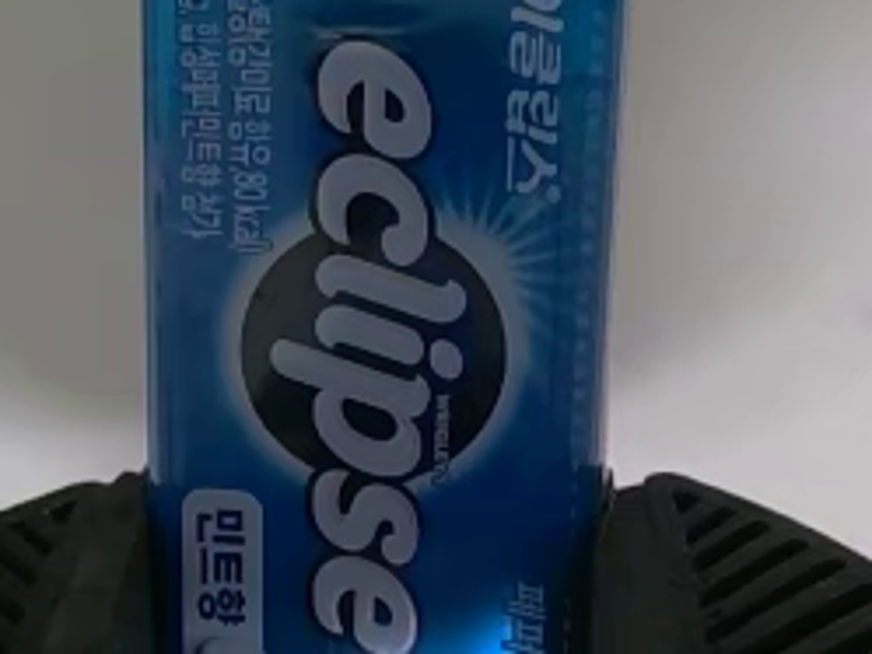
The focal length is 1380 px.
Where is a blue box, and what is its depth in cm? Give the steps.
Location: (383, 78)
Opposite edges: (152, 349), (600, 363)
Size in the image = √((600 − 152)² + (363 − 349)²) = 448 px
Actual size ≈ 3.5 cm
Distance from the camera = focal length × actual size ÷ size in the image = 1380 × 3.5 ÷ 448 = 10.8 cm
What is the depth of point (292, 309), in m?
0.105
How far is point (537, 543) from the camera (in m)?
0.109
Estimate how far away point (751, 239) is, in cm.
16.0
